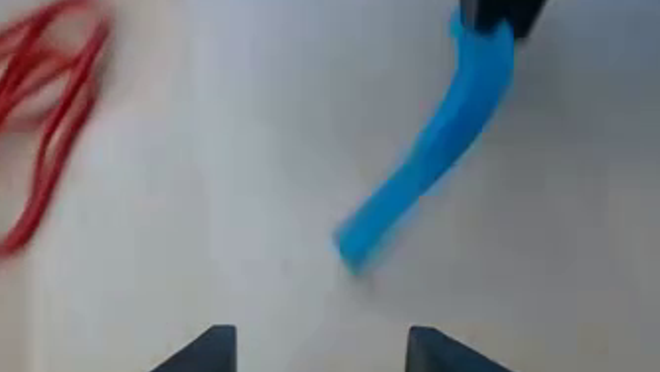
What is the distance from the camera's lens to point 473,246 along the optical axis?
14.7 centimetres

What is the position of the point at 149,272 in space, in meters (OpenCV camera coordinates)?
(-0.045, 0.021, 0.153)

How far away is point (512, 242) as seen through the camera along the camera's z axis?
146mm

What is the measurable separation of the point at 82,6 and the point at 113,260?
0.083 m

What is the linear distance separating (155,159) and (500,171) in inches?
3.41

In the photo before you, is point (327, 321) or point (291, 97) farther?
point (291, 97)

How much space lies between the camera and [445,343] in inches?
3.81

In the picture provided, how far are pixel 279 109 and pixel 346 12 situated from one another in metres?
0.033

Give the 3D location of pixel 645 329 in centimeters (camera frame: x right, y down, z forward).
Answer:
(6.4, 3.0, 13.5)

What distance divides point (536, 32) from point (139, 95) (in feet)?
0.344

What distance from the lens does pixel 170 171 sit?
165 mm

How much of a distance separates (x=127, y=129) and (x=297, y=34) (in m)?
0.053

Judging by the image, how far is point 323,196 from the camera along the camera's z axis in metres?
0.156

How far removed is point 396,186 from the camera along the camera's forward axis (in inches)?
5.79

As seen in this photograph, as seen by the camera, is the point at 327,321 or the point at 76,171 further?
the point at 76,171

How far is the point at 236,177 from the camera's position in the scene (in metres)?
0.161

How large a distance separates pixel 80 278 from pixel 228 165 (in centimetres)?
4.7

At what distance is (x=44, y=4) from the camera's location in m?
0.194

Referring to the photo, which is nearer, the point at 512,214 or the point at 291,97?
the point at 512,214

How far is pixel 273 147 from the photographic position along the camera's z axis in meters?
0.164

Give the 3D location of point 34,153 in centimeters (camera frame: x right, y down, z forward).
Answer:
(-8.2, -0.9, 17.2)
